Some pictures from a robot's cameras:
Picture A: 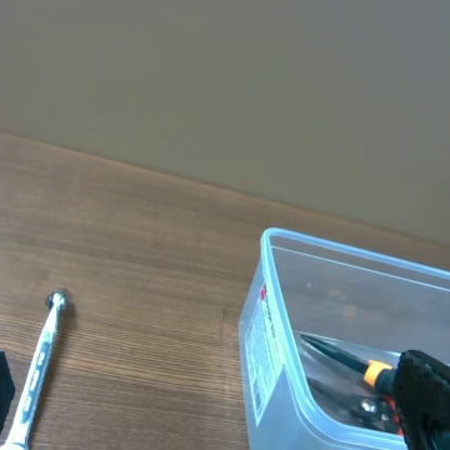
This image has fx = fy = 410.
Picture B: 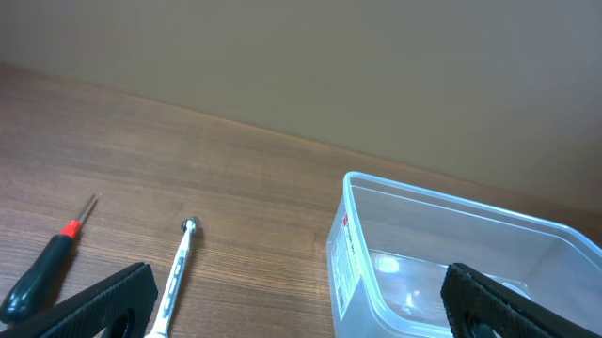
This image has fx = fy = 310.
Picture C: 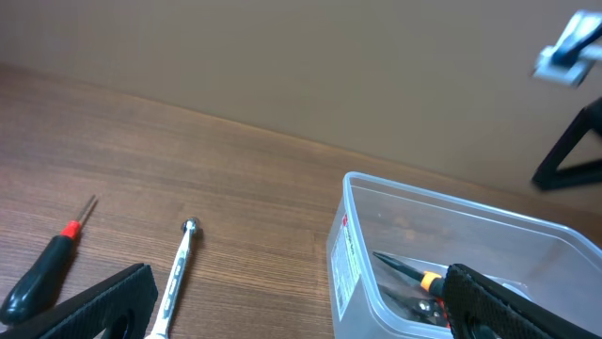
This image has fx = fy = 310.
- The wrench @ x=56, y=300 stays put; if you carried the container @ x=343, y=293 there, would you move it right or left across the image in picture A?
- left
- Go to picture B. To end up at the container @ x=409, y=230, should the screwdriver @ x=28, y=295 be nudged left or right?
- right
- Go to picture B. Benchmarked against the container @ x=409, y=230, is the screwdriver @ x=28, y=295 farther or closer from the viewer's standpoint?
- closer
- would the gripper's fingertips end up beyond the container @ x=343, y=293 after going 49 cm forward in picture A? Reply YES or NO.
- YES
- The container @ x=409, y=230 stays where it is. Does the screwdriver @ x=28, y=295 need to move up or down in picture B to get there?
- up
